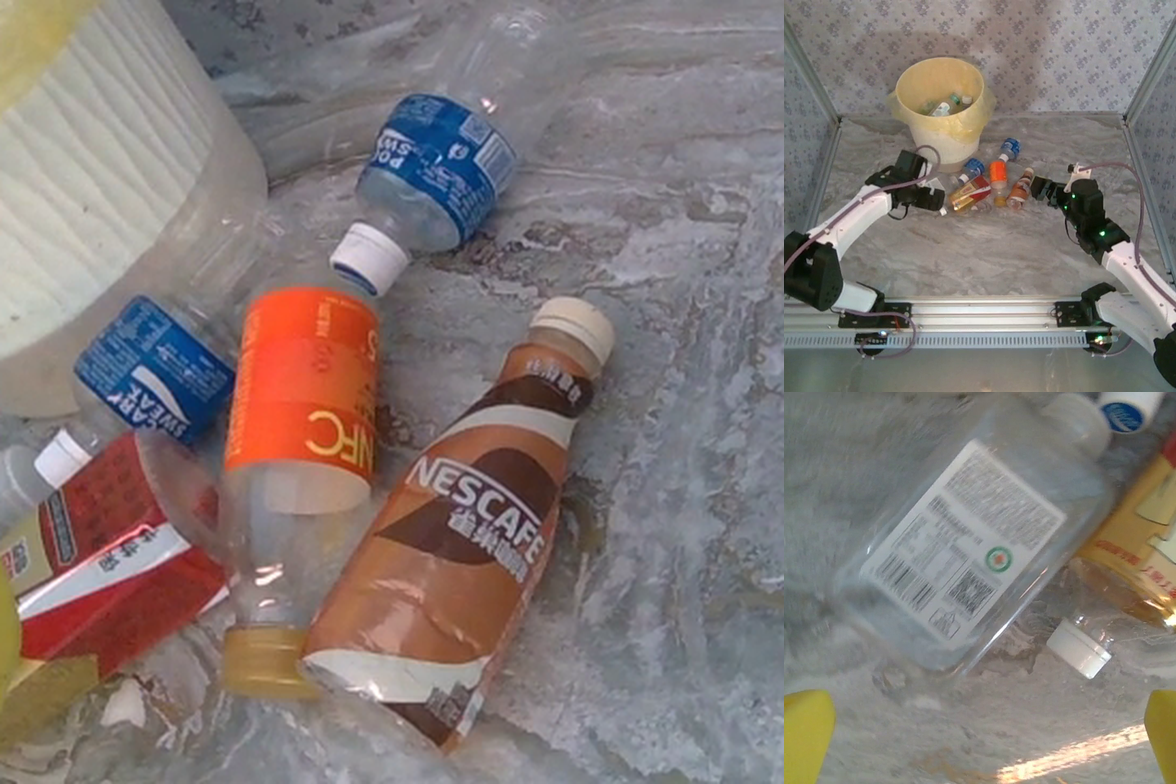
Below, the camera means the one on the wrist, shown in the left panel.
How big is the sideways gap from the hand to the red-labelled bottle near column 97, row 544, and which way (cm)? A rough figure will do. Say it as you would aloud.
twelve centimetres to the left

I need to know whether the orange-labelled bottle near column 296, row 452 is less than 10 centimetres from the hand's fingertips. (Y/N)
N

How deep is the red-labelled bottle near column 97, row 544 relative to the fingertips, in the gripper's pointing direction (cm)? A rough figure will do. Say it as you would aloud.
sixteen centimetres

